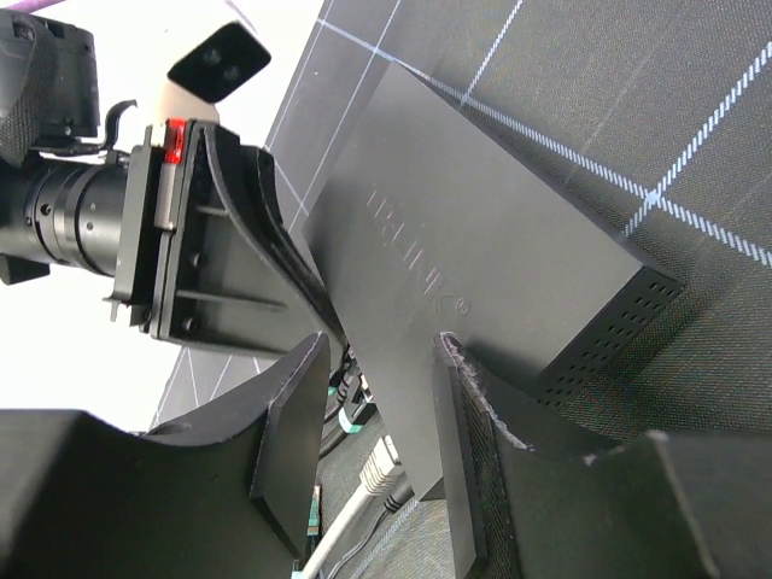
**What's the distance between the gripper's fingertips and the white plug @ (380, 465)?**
It's 6cm.

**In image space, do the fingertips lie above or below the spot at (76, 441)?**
In the shot, the fingertips are above the spot at (76, 441).

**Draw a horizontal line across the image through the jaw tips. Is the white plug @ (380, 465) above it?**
No.

